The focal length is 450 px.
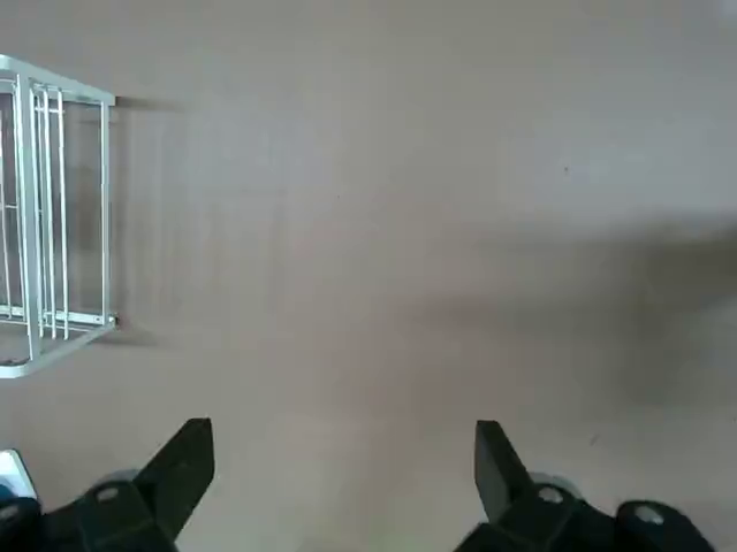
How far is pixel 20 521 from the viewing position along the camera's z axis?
89 millimetres

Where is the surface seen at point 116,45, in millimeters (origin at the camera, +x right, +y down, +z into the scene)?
(-320, -300, 559)

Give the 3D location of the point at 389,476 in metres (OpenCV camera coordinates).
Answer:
(0.029, 0.295, 0.675)

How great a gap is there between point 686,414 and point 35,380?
37.72 inches

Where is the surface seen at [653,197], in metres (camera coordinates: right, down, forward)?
(0.376, -0.113, 0.589)

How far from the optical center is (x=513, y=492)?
0.345 feet

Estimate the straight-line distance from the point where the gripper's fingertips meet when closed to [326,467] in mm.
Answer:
569

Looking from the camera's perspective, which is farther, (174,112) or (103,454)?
(103,454)

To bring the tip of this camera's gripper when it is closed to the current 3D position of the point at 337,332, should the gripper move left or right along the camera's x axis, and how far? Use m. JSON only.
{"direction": "left", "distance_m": 0.037}

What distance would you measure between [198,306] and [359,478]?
0.351 m

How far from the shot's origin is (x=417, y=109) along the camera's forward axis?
571 millimetres

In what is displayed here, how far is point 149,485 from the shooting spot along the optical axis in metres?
0.107

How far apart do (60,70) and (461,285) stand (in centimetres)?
59.1

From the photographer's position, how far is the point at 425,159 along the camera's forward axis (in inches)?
22.97

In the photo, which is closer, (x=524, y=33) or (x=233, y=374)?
(x=524, y=33)

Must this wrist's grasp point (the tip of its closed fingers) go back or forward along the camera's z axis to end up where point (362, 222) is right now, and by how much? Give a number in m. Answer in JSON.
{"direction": "forward", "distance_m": 0.445}

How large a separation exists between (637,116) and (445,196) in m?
0.265

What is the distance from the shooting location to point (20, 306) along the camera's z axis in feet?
2.048

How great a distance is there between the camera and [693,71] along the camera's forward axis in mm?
558

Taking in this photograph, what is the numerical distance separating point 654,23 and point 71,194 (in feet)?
2.561

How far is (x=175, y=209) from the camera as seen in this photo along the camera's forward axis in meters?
0.600

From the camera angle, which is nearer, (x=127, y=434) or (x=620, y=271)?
(x=620, y=271)

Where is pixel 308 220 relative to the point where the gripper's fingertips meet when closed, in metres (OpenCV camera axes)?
(-0.075, -0.134, 0.445)

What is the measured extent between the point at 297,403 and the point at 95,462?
0.331m

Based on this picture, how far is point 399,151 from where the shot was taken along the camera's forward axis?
0.582 meters
